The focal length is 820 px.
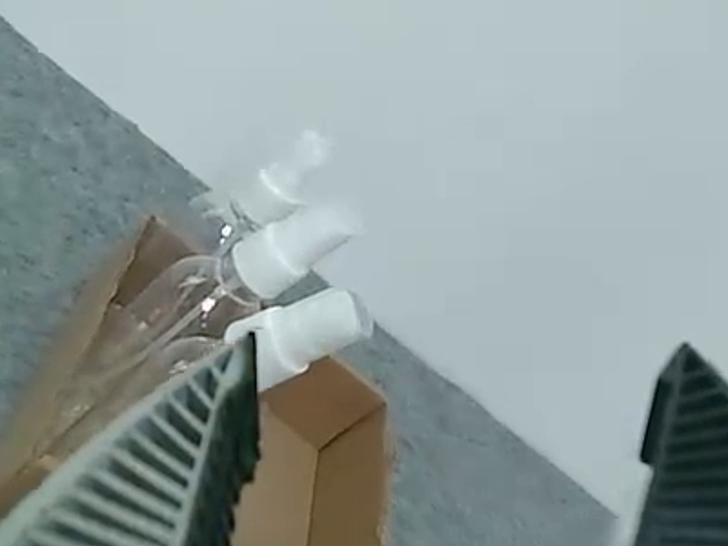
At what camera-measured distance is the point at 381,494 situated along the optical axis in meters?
0.381

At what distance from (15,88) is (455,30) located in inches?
9.30

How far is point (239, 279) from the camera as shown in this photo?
0.973 ft

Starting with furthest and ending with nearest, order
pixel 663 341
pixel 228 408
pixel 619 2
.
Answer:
1. pixel 663 341
2. pixel 619 2
3. pixel 228 408

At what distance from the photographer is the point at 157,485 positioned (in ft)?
0.314

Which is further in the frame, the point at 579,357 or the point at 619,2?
the point at 579,357

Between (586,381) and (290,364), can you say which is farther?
(586,381)

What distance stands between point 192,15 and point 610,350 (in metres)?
0.359

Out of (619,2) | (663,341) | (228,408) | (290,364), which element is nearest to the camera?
(228,408)

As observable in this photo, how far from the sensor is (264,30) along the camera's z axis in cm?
47.3

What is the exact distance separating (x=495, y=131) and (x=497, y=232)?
7.1 cm

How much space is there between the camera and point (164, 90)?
0.496 m

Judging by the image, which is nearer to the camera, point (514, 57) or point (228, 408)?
point (228, 408)

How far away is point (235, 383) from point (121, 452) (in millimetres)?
22

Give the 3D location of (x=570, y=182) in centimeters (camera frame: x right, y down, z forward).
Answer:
(12.9, -5.6, 51.4)

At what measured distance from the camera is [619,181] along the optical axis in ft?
1.678

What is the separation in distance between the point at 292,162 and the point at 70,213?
0.350ft

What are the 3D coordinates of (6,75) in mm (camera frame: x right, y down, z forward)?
(-167, -92, 382)

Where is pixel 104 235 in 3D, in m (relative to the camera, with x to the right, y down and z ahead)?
(-0.117, -0.017, 0.368)

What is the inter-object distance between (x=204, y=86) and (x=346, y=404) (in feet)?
0.699

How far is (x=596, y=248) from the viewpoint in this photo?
0.540 m

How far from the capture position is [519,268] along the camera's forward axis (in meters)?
0.552

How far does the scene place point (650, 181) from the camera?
51.0 centimetres
